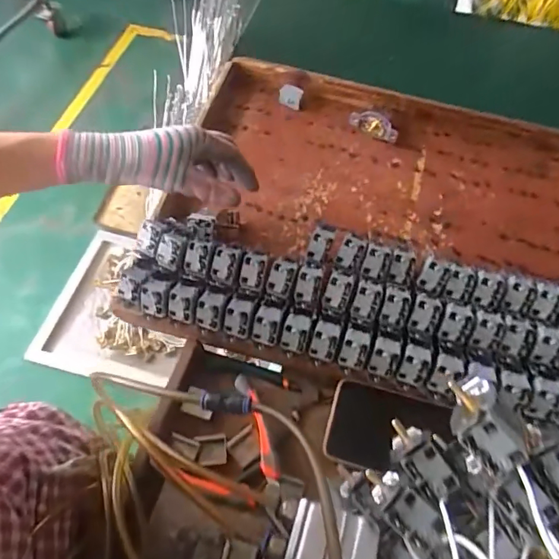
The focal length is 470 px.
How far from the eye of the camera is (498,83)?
3.114 ft

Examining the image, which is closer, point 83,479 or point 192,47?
point 83,479

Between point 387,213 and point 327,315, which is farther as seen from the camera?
point 387,213

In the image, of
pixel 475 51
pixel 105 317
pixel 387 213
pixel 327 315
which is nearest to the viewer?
pixel 327 315

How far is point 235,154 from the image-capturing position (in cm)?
45.8

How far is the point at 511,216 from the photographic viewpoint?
58.1cm

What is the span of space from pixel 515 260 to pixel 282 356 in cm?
31.0

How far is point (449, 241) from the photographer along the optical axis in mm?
556

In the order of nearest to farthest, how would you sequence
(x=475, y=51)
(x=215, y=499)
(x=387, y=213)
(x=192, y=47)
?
(x=215, y=499)
(x=387, y=213)
(x=192, y=47)
(x=475, y=51)

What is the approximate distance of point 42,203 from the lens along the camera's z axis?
1.449m

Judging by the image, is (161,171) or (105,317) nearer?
(161,171)

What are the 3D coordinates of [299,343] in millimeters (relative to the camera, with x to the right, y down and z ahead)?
(18, 60, 433)

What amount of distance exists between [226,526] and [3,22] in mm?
2526

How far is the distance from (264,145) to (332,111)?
0.119m

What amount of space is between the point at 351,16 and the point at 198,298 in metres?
0.737

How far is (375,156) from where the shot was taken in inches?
24.32

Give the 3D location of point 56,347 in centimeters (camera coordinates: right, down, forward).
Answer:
(-58.7, 17.9, 123.1)

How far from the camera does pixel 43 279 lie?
143.0 cm

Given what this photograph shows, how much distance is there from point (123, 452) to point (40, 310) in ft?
3.809

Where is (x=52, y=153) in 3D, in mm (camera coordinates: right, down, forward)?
(-181, -101, 373)

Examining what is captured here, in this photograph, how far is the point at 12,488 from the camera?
0.339 meters

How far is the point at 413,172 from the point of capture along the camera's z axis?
605mm

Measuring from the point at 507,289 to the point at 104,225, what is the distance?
4.088 feet
